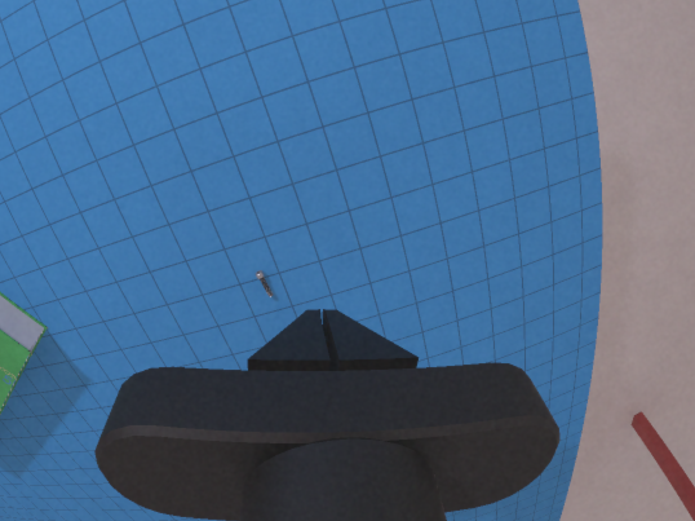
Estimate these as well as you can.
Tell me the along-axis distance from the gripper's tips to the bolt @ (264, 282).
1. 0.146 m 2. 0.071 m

2.

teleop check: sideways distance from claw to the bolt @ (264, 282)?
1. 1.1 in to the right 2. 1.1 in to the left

2.

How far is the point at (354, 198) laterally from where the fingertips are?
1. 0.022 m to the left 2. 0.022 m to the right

2.

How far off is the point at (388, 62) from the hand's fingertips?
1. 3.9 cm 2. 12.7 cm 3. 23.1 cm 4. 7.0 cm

2.

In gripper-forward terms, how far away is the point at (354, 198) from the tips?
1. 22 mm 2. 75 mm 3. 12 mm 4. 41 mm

2.

